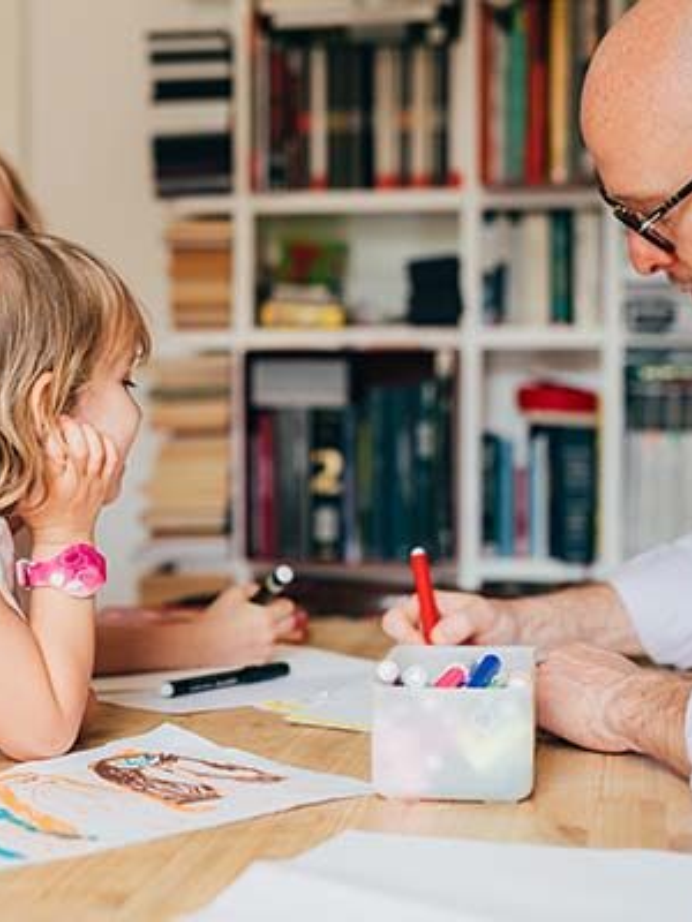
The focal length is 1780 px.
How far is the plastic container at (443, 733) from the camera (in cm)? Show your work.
Edge pixels: (371, 723), (536, 723)
Real span: about 11.5 cm
Apparent span = 536 - 371 = 165 px
Depth = focal length * real span / apparent span = 1780 * 11.5 / 165 = 124.1 cm
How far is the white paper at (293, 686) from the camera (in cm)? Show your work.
Edge pixels: (102, 702), (375, 663)
Real span: about 26.1 cm
Apparent span = sqrt((375 - 102)^2 + (702 - 663)^2) = 276 px
Depth = focal length * real span / apparent span = 1780 * 26.1 / 276 = 168.3 cm
